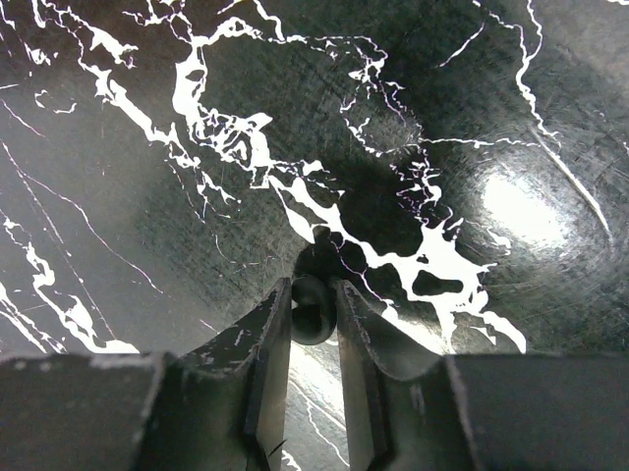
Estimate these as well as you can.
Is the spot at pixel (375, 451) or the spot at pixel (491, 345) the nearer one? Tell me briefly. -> The spot at pixel (375, 451), by the look of it.
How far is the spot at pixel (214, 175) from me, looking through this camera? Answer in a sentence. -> The depth is 15.6 centimeters.
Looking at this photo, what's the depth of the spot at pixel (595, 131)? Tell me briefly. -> Around 11.4 centimeters.
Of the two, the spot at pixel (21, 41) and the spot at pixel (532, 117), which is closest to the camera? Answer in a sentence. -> It's the spot at pixel (532, 117).
